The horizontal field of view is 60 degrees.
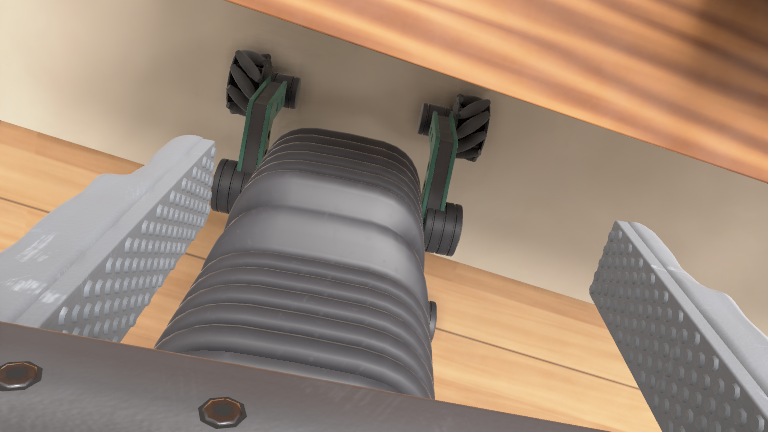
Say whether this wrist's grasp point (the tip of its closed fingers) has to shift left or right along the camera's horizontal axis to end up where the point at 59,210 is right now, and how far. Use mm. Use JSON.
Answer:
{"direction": "left", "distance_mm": 67}

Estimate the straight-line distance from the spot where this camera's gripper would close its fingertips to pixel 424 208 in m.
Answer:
0.900

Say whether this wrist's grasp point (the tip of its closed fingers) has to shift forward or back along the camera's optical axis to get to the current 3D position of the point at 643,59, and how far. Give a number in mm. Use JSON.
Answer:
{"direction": "forward", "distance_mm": 296}

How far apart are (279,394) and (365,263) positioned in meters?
0.685

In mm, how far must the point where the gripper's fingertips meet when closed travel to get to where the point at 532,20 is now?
335

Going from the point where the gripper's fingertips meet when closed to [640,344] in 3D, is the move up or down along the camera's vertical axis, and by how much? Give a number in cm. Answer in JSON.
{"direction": "down", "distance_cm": 2.9}

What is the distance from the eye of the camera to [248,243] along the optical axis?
751mm

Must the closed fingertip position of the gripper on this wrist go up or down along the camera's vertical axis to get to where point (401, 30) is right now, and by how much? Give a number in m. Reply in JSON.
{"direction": "up", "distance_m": 0.135}

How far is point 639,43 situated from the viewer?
0.477 metres

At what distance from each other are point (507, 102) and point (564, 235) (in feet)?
1.018

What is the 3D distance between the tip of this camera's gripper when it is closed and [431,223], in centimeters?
89.2

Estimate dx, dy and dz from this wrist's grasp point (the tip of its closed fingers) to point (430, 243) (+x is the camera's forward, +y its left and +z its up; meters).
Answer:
(0.900, -0.069, -0.044)

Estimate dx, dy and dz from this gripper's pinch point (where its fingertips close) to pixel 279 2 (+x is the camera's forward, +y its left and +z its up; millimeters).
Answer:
(288, 82, 154)

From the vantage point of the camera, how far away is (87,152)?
1343 mm

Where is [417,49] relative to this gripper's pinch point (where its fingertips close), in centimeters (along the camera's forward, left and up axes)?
(29.8, -1.7, 12.3)

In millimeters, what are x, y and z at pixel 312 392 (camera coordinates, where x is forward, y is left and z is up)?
(73, 8, -19)

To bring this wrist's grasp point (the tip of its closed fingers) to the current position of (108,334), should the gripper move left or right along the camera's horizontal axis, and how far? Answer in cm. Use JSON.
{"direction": "left", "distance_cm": 5.7}

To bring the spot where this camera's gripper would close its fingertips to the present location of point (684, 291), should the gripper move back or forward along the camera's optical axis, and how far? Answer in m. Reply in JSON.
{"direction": "back", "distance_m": 0.040}

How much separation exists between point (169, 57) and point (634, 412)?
128.3 cm

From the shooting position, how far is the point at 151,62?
126.5cm
